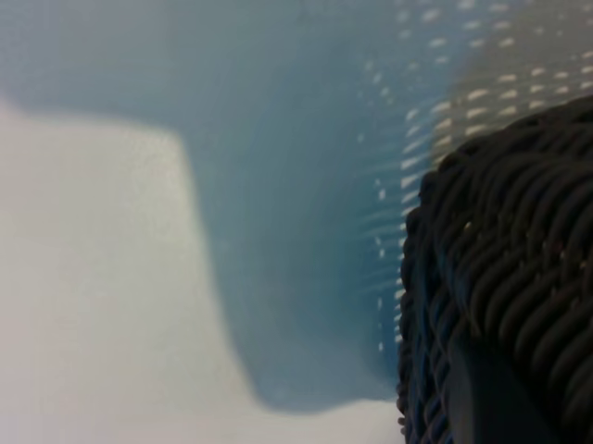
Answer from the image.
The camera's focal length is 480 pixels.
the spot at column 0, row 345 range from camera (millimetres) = 159
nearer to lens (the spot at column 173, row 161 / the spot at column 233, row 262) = spot at column 173, row 161
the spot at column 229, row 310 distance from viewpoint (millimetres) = 192
